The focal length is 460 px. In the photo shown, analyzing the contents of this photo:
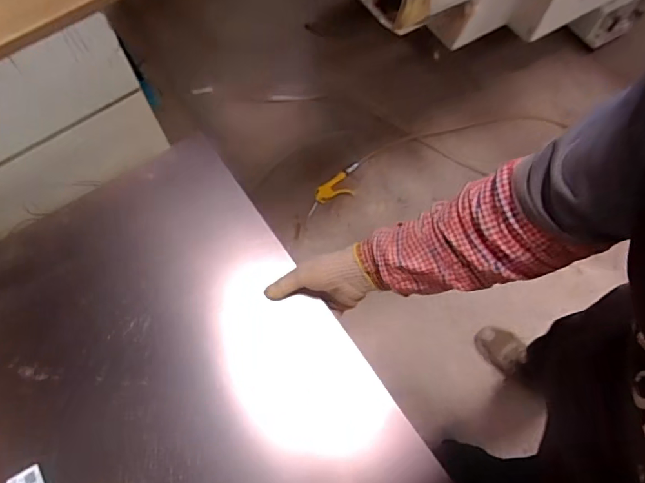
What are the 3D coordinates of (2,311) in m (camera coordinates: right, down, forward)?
(-0.441, 0.097, 0.615)

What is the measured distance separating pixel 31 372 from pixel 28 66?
40.5cm

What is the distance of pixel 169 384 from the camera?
597 millimetres

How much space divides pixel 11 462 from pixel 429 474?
0.517 meters

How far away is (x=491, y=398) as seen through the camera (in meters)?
1.218

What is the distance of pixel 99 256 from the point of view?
658 mm

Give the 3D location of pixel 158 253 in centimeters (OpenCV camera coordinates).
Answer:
(-24.3, 1.7, 67.6)

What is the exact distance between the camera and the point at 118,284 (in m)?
0.646

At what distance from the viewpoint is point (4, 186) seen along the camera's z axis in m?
0.716

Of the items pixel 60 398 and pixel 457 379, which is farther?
pixel 457 379

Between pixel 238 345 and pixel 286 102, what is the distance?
105.6cm

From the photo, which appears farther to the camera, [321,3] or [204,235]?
[321,3]

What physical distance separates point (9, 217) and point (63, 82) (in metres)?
0.277

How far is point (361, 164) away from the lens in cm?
144.2

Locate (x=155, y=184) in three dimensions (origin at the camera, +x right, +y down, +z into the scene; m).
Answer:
(-0.257, -0.088, 0.702)

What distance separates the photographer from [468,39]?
1455mm

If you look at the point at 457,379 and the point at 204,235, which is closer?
the point at 204,235

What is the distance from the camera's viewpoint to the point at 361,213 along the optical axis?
1.400 metres

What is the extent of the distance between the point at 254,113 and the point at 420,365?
3.006 ft

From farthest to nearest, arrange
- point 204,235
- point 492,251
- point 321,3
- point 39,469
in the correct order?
point 321,3, point 204,235, point 39,469, point 492,251

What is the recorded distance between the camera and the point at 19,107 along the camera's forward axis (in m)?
0.635

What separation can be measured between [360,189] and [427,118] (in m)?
0.339

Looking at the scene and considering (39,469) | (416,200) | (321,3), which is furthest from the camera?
(321,3)
